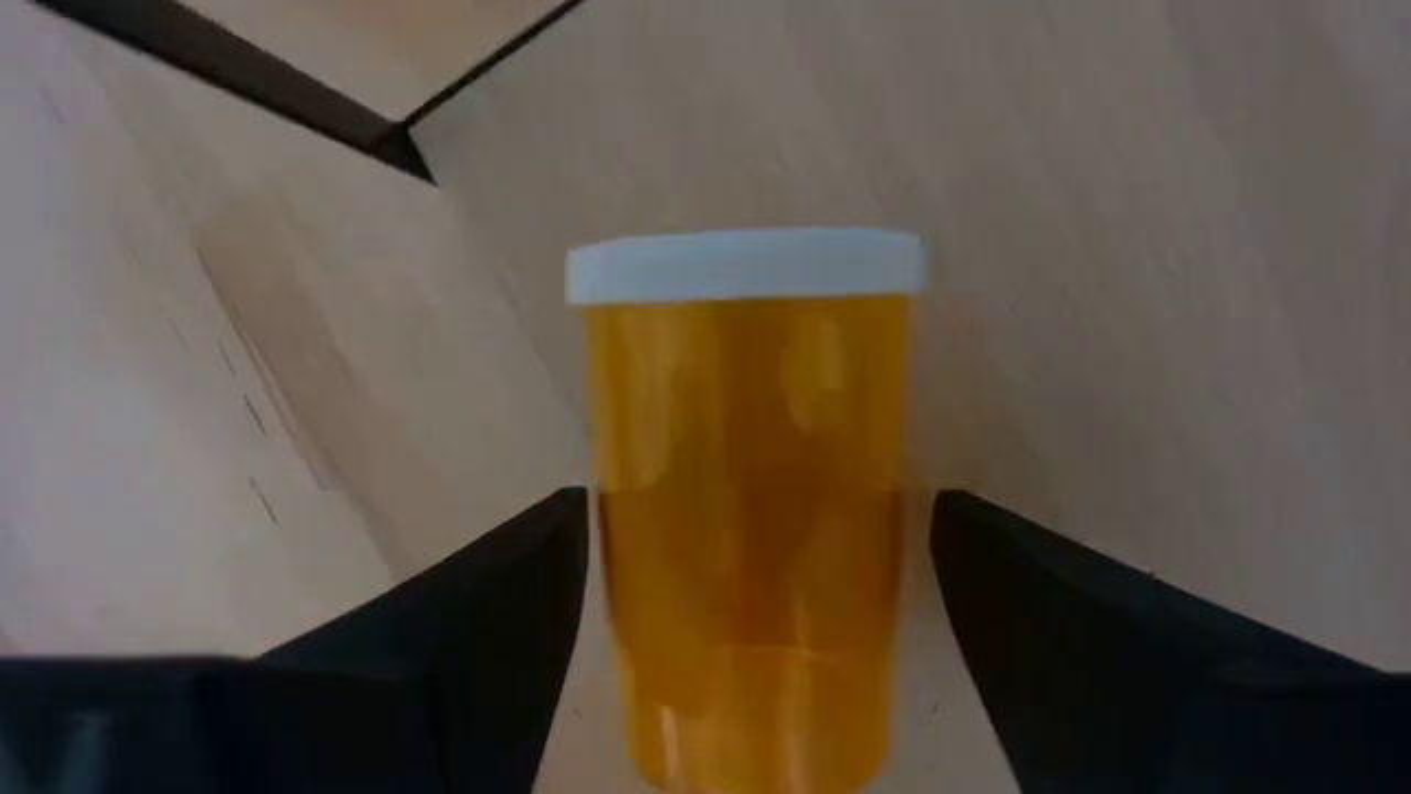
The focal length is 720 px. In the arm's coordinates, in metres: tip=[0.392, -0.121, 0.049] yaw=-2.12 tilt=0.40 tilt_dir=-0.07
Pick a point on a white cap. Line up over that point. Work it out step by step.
White cap: at (752, 263)
Where the gripper would land: (776, 528)
Error right in the image ≈ -0.001 m
Error up in the image ≈ 0.036 m
Image right, in the arm's axes = (cos(yaw), sin(yaw)) = (cos(-2.12), sin(-2.12)) = (-0.522, -0.853)
Image up, in the arm's axes = (-sin(yaw), cos(yaw)) = (0.853, -0.522)
Move = error right × image right + error up × image up = -0.001 × (-0.522, -0.853) + 0.036 × (0.853, -0.522) = (0.031, -0.018) m
Target = tip + move = (0.392, -0.121) + (0.031, -0.018) = (0.423, -0.139) m
Distance to move = √(0.031² + (-0.018)²) = 0.036 m
Lined up already (within 0.02 m)? 0.036 ≥ 0.02, so no
